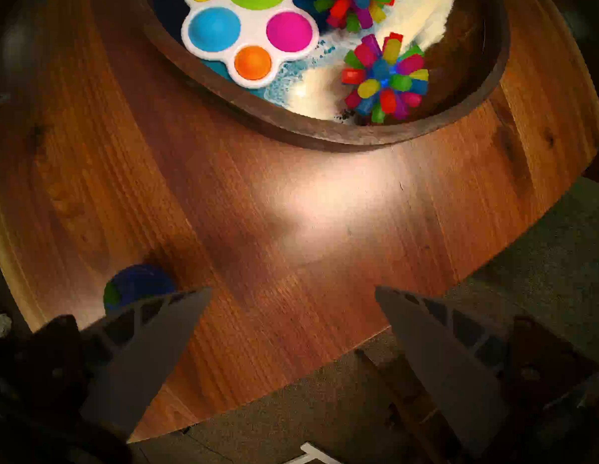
- Measure how far the point at (x=183, y=268) and the point at (x=190, y=51) are from each other.
(1) 13.0 centimeters (2) 20.8 centimeters
- 2
- Which is nearer to us in this shot, the point at (x=183, y=268) or the point at (x=156, y=289)?
(1) the point at (x=183, y=268) (2) the point at (x=156, y=289)
- 2
- Give the depth of the point at (x=201, y=43) relative to the camera.
(1) 13.3 centimeters (2) 18.9 centimeters
- 2
- What's the additional depth of the point at (x=189, y=450) compared with the point at (x=190, y=51)?
(1) 172.2 centimeters (2) 91.1 centimeters (3) 48.2 centimeters (4) 325.3 centimeters
- 2
- Measured from the camera, is the point at (x=367, y=426) farther than the point at (x=411, y=13)?
(1) No (2) Yes
- 2
- Distance from the point at (x=411, y=13) to the point at (x=201, y=43)?
(1) 22.7 centimeters (2) 32.6 centimeters (3) 46.9 centimeters (4) 67.5 centimeters
- 1
